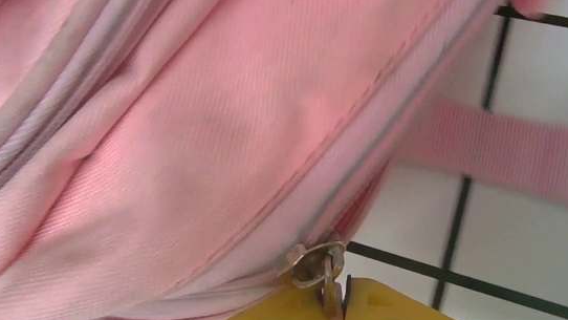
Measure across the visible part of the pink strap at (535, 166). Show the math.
Actual size ≈ 2.5 cm
Opposite edges: (530, 193), (544, 124)
Size in pixels = √((544 − 530)² + (193 − 124)²) = 70 px
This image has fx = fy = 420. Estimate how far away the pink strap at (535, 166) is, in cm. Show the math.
Depth = focal length × actual size / size in pixels = 420 × 2.5 / 70 = 15.0 cm
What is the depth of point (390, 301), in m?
0.079
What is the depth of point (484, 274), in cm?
14.2
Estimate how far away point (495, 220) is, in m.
0.144
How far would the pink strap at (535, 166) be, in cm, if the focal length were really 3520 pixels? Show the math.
Depth = focal length × actual size / size in pixels = 3520 × 2.5 / 70 = 125.7 cm
